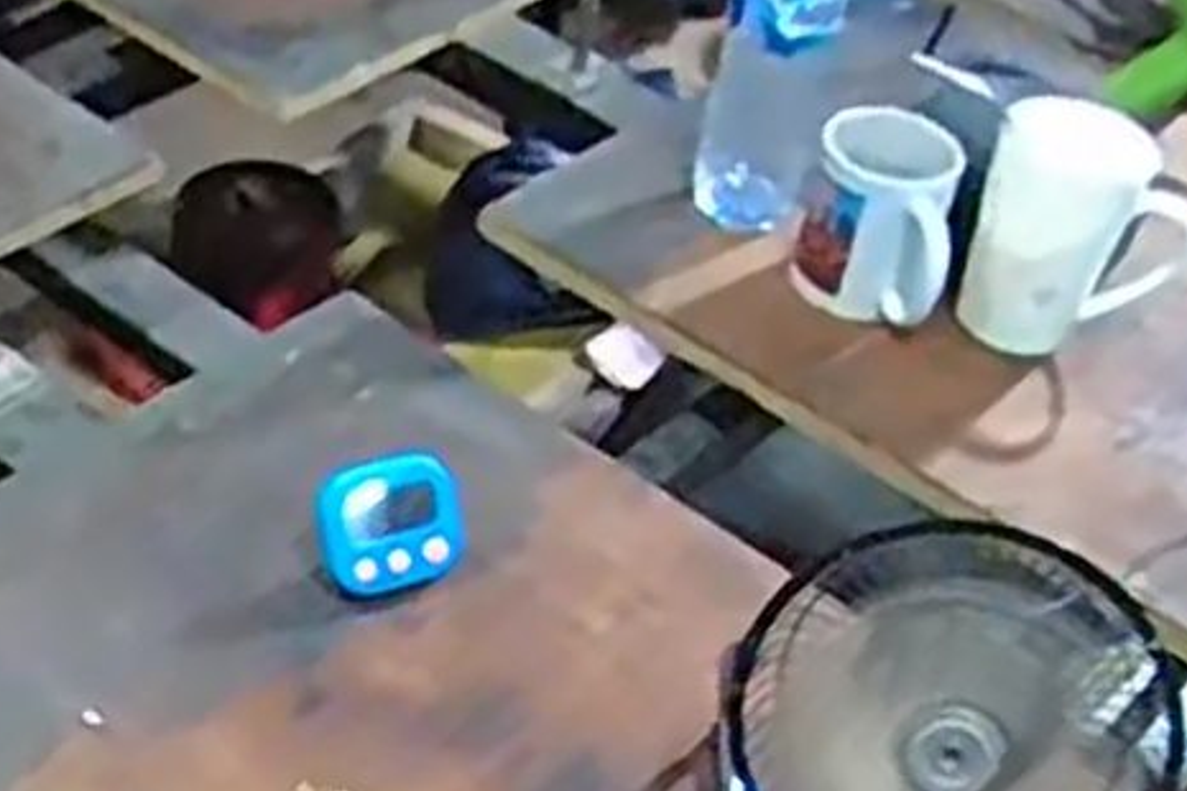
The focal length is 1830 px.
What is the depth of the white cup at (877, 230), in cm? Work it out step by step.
Opposite edges: (894, 106), (860, 322)
Actual size ≈ 12.6 cm
Size in the image = √((894 - 860)² + (322 - 106)²) = 219 px
Depth = focal length · actual size / size in the image = 1830 · 12.6 / 219 = 105.3 cm
